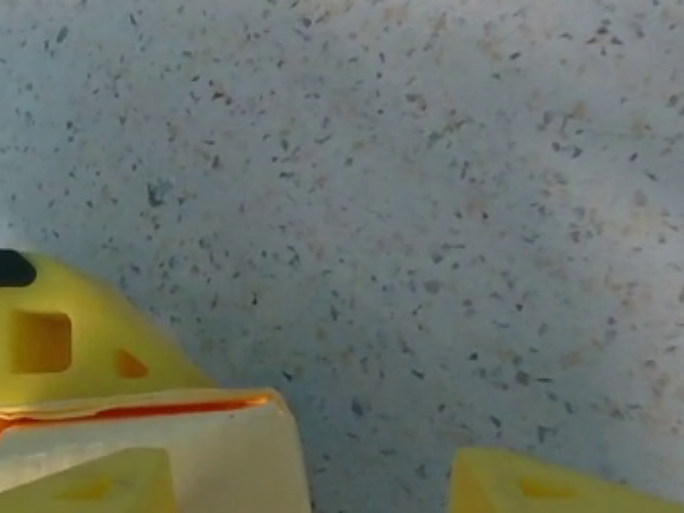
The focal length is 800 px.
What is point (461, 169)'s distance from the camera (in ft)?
0.633

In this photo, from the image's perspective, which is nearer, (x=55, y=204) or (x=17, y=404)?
(x=17, y=404)

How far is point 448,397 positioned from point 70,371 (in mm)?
94

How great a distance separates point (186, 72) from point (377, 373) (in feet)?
0.327

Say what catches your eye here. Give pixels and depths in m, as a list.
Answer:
- speckled tabletop (459, 1): 0.194 m

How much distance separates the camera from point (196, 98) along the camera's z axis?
22.1cm

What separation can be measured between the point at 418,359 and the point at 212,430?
0.095m

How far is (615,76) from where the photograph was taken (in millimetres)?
181

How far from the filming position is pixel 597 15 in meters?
0.183

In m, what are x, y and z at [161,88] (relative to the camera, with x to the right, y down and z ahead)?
(-0.052, -0.049, 0.225)

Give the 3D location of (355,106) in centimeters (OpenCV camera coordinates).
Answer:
(0.3, -3.9, 20.3)

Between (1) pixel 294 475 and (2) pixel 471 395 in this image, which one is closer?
(1) pixel 294 475

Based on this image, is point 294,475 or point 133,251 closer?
point 294,475

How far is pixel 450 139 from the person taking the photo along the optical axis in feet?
0.636

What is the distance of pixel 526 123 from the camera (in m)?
0.188

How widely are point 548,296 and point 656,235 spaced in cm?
2.7

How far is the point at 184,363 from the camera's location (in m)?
0.138

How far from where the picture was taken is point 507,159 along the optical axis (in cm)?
18.9
